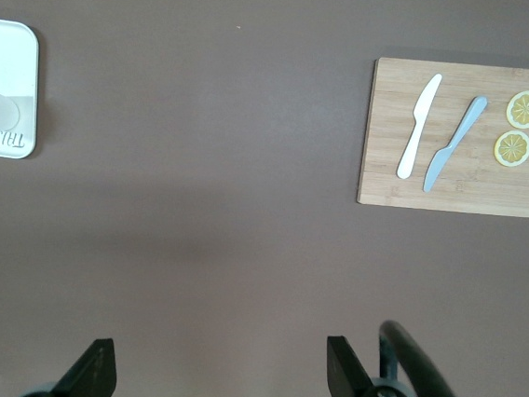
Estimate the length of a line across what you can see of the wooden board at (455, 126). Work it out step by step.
Real size ≈ 23.7 cm
Endpoints: (448, 210), (461, 65)
Size in the image = √((461 - 448)² + (210 - 65)²) = 146 px
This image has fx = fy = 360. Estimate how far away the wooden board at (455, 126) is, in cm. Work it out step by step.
Depth = focal length · real size / size in the image = 360 · 23.7 / 146 = 58.4 cm
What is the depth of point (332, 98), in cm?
59.6
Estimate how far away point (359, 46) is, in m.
0.581
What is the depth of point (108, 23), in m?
0.583
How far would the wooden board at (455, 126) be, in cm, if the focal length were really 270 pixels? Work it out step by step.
Depth = focal length · real size / size in the image = 270 · 23.7 / 146 = 43.8 cm
